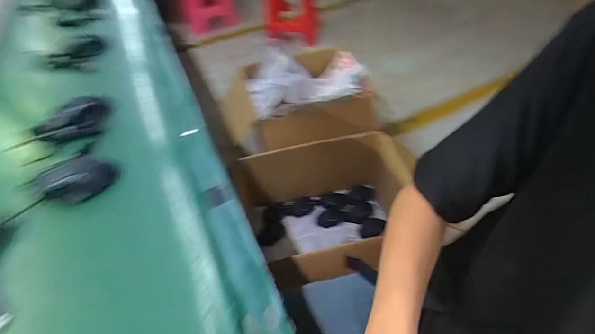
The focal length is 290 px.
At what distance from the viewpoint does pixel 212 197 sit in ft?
1.377

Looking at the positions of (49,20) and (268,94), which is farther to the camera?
(268,94)

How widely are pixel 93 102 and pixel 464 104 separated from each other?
5.648ft

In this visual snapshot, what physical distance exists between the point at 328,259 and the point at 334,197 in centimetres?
46.9

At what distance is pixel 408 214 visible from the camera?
1.121 ft

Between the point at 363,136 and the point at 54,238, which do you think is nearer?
the point at 54,238

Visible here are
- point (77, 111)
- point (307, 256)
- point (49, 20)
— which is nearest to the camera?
point (77, 111)

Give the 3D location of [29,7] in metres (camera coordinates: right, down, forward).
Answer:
(-0.808, -0.481, 0.859)

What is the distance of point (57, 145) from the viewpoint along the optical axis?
51.0 centimetres

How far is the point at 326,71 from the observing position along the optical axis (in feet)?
4.139

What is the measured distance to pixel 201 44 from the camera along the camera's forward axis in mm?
2284

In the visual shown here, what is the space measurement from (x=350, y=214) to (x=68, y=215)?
87.5 cm

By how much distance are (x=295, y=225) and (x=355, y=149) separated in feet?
1.184

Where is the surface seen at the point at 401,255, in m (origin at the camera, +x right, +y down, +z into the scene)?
(0.118, 0.100, 0.322)

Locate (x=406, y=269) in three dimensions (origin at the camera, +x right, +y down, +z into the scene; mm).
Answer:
(120, 113, 313)

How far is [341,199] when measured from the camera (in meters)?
1.145

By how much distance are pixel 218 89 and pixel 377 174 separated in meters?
1.173

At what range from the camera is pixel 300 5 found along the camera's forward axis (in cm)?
213.4

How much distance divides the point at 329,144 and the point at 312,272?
0.425m

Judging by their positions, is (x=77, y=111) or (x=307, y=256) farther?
(x=307, y=256)

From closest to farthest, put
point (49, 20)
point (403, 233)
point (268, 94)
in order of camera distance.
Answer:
point (403, 233) → point (49, 20) → point (268, 94)

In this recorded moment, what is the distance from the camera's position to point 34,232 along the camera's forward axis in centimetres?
43.1

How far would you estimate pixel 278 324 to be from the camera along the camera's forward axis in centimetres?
30.4
